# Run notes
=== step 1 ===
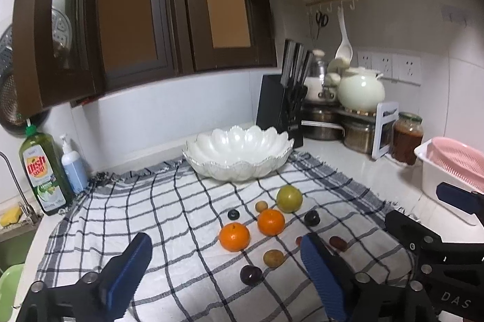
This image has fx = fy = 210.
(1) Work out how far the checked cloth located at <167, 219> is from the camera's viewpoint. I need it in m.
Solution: approx. 0.395 m
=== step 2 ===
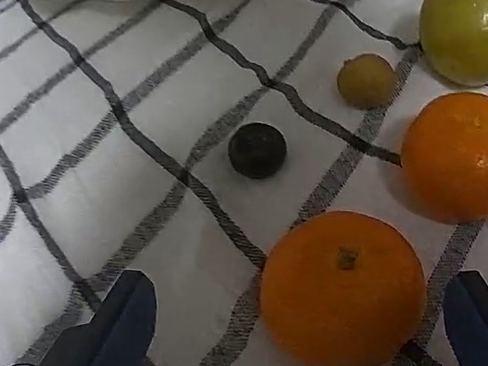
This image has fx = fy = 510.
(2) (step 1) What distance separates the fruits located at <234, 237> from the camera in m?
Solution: approx. 0.296 m
